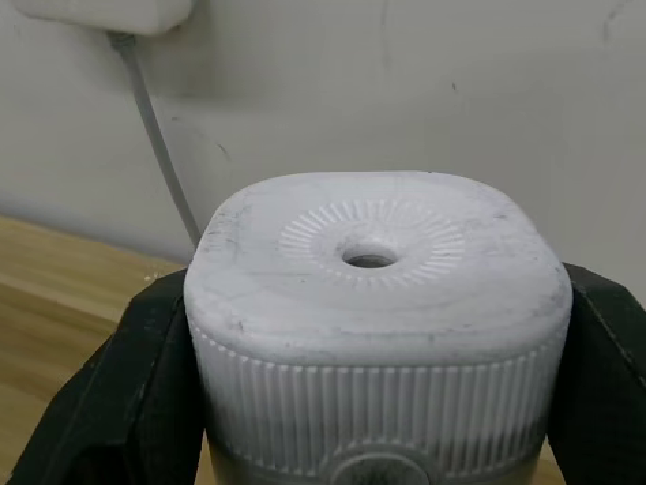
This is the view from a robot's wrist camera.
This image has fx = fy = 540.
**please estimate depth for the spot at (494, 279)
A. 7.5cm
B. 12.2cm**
A.

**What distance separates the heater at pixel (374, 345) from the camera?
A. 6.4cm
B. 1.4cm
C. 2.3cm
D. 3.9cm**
A.

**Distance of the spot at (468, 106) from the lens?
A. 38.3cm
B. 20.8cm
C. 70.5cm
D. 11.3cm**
B.

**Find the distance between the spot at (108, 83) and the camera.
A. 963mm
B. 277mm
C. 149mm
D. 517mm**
B.

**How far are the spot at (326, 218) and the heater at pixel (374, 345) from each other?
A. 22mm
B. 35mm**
B.

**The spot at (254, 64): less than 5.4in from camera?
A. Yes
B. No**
B.

